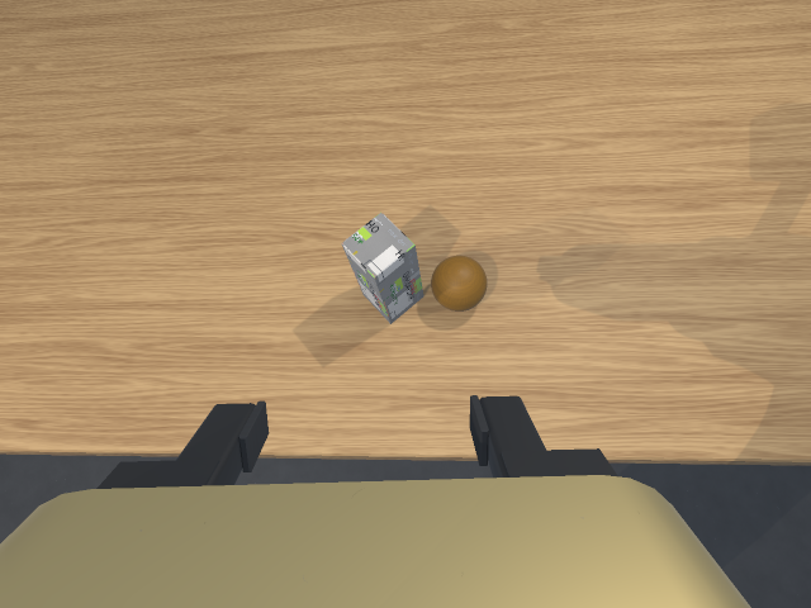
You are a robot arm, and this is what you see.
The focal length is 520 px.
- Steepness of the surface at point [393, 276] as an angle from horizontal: 90 deg
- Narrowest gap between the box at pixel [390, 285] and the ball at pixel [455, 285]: 0.9 centimeters
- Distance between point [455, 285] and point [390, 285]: 6.1 centimeters
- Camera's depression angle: 66 deg
